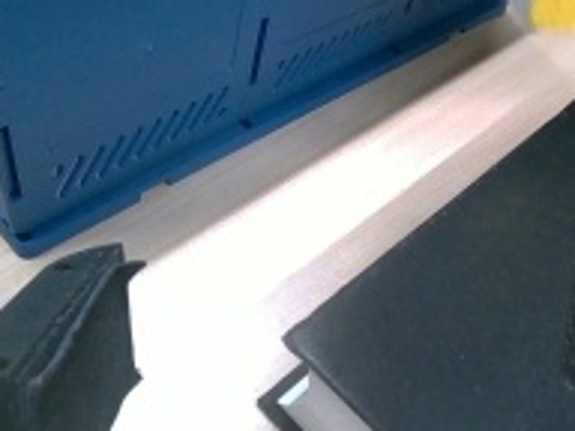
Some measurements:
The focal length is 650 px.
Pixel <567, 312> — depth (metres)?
0.159 metres

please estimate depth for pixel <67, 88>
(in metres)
0.154 metres

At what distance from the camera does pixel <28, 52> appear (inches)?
5.4 inches

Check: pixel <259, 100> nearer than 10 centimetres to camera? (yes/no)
no

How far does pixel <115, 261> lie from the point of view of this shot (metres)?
0.092 metres

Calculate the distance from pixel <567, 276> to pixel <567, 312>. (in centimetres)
1.1 centimetres

